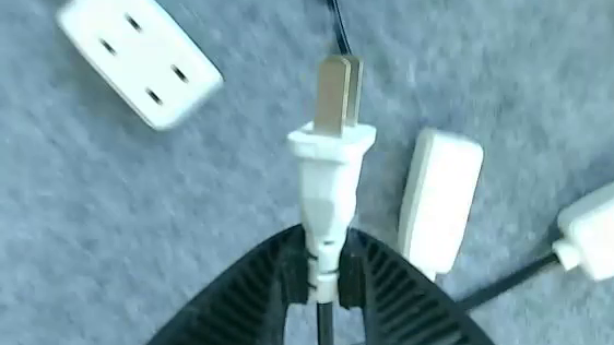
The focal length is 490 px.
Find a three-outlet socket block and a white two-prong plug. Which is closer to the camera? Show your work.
Three-outlet socket block: at (140, 47), depth ~ 17.2 cm
White two-prong plug: at (328, 175), depth ~ 11.1 cm
Comparison: 11.1 < 17.2
Closer: white two-prong plug
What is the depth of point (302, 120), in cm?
19.8
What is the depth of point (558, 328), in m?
0.22
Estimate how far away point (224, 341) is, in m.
0.09
